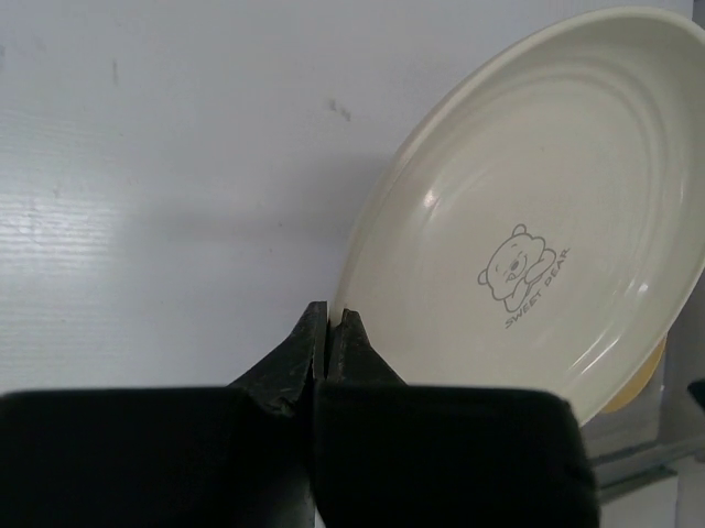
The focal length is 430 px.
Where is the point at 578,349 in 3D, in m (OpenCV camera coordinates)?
(0.117, 0.042, 0.222)

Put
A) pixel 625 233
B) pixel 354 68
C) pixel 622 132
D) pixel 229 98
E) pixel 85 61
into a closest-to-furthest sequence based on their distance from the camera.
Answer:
pixel 622 132
pixel 625 233
pixel 85 61
pixel 229 98
pixel 354 68

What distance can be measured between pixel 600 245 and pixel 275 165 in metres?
0.251

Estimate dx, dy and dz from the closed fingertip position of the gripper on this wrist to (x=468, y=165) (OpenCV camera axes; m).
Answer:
(0.047, -0.053, 0.003)

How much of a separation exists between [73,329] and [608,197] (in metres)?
0.337

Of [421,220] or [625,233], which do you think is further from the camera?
[625,233]

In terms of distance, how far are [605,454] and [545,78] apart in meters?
0.617

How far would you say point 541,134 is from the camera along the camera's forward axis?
0.160 m

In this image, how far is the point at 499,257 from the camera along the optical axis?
0.177 meters

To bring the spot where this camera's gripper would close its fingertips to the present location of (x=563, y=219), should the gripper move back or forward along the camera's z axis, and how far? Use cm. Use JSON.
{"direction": "forward", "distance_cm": 3.5}

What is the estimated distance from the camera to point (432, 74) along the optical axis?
42.5 centimetres

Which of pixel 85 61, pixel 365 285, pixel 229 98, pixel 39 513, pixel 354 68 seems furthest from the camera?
pixel 354 68

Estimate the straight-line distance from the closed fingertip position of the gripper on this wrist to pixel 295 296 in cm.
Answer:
22.8

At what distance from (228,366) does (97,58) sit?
24.5 cm

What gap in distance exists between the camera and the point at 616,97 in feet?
0.533

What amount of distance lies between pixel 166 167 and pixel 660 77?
30.1 centimetres

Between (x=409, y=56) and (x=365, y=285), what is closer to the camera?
(x=365, y=285)

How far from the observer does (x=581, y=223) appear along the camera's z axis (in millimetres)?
190

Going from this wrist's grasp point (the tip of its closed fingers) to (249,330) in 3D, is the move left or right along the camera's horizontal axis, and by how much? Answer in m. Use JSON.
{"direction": "left", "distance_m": 0.079}

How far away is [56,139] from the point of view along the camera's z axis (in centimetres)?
29.0

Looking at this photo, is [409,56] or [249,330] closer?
[249,330]

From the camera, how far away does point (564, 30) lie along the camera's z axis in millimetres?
125

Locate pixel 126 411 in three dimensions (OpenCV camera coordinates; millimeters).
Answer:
(-17, 11, 33)

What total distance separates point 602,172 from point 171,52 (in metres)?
0.302

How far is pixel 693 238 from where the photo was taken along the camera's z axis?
0.209 metres

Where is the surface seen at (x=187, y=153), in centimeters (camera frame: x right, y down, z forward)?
(-12.5, -8.7, 32.8)

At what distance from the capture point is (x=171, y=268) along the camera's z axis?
1.074 feet
